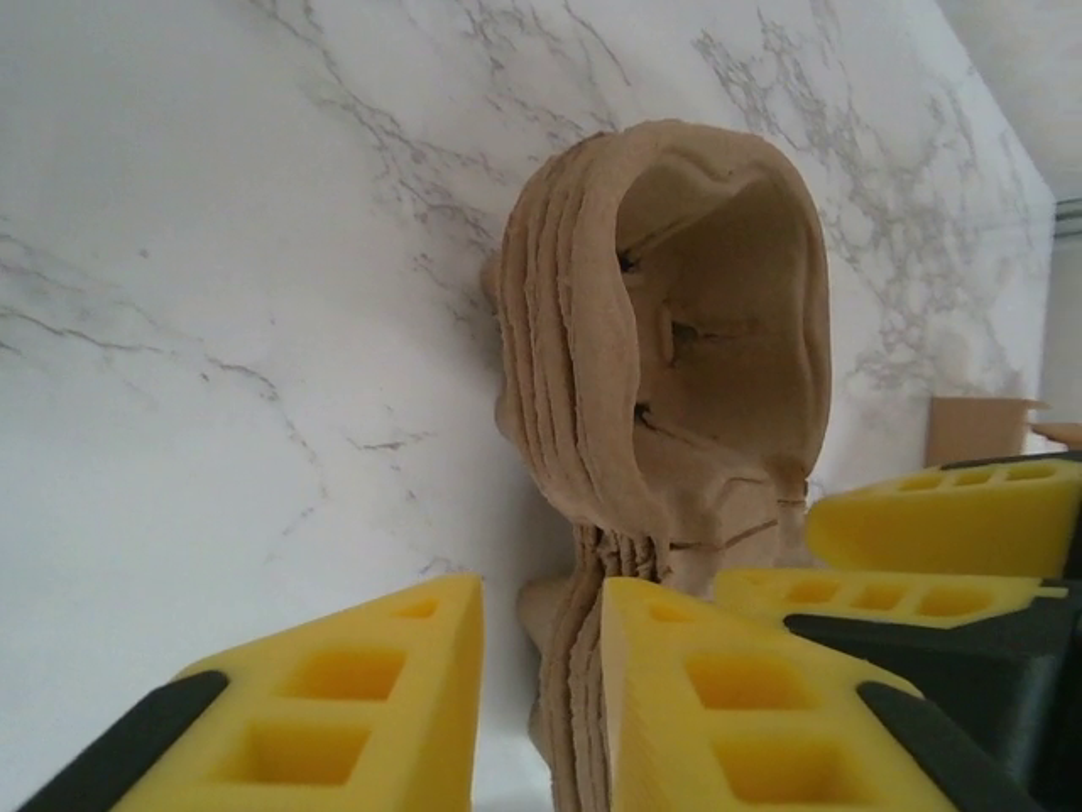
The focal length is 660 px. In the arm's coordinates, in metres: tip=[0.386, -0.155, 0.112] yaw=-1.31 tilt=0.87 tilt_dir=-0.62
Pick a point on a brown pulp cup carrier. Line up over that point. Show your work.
Brown pulp cup carrier: pixel (655, 283)
Spot straight below the gripper: (284, 514)
Error right in the image ≈ 0.108 m
Error up in the image ≈ 0.068 m
Image right, in the arm's axes = (cos(yaw), sin(yaw)) = (cos(-1.31), sin(-1.31)) = (0.258, -0.966)
Image up, in the arm's axes = (-sin(yaw), cos(yaw)) = (0.966, 0.258)
Move = error right × image right + error up × image up = 0.108 × (0.258, -0.966) + 0.068 × (0.966, 0.258) = (0.094, -0.087) m
Goal = tip + move = (0.386, -0.155) + (0.094, -0.087) = (0.480, -0.242) m
Length of the move = √(0.094² + (-0.087)²) = 0.128 m
Lined up before the move (within 0.02 m)? 0.128 ≥ 0.02, so no
